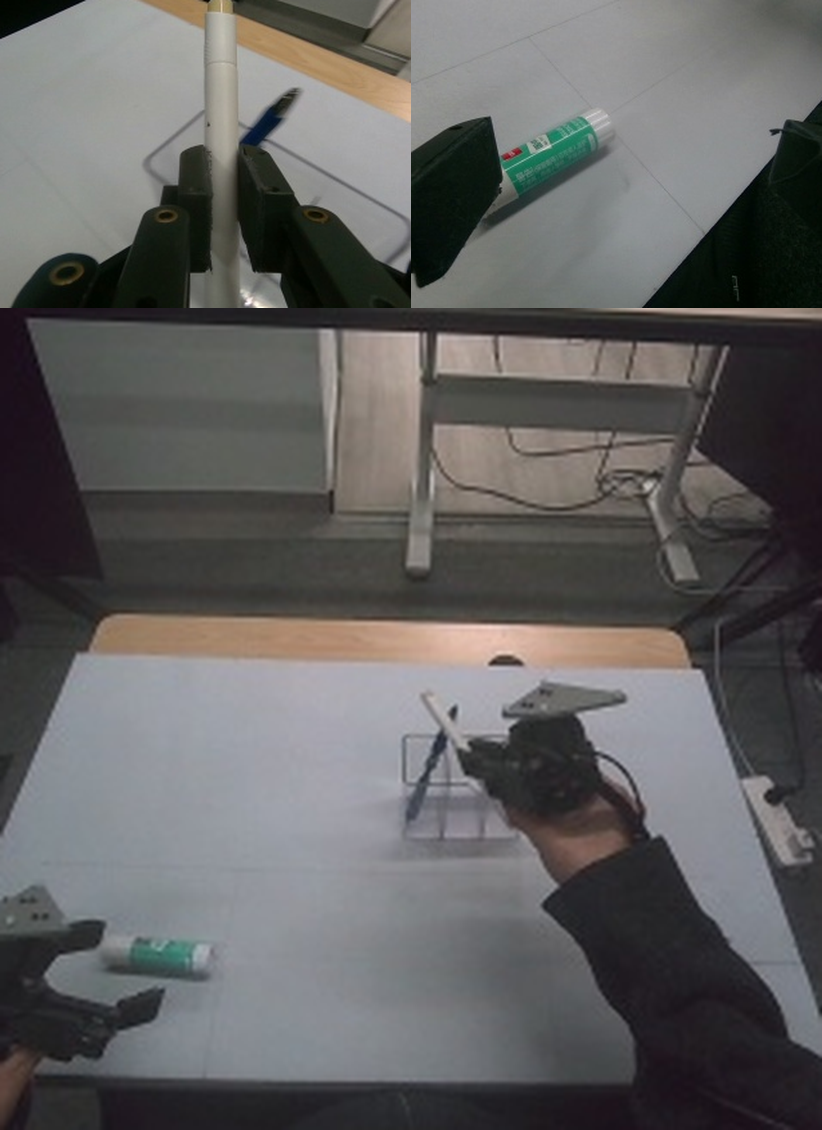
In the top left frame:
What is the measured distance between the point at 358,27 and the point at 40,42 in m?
1.54

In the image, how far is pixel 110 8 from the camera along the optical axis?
476mm

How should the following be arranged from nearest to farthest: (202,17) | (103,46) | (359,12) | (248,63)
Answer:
(248,63), (103,46), (202,17), (359,12)

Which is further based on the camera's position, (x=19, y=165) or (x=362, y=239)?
(x=19, y=165)

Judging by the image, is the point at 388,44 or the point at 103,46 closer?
the point at 103,46

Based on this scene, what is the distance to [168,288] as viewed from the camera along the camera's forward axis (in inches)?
1.94

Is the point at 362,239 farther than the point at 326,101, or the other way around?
the point at 326,101

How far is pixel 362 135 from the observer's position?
12.04 inches

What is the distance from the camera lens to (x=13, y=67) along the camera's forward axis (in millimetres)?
385

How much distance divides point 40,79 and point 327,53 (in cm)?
39.7

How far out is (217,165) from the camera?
0.303 ft

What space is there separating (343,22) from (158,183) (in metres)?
1.61

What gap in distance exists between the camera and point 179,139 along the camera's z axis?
306mm

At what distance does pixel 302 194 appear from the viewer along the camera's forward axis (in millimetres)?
265

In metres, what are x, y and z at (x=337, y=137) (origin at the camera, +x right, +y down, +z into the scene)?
(0.137, -0.017, 0.306)

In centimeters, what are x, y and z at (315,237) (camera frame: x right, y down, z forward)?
(2.3, 1.8, 6.3)

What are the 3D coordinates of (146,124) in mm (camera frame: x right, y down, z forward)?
(-65, -32, 319)

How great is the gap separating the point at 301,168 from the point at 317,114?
7.8 centimetres

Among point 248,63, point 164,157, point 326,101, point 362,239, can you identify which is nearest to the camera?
point 362,239

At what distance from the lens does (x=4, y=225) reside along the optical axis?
0.812 ft

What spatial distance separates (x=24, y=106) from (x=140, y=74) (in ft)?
0.47

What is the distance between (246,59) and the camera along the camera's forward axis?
1.274ft

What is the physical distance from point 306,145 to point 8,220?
0.29 m
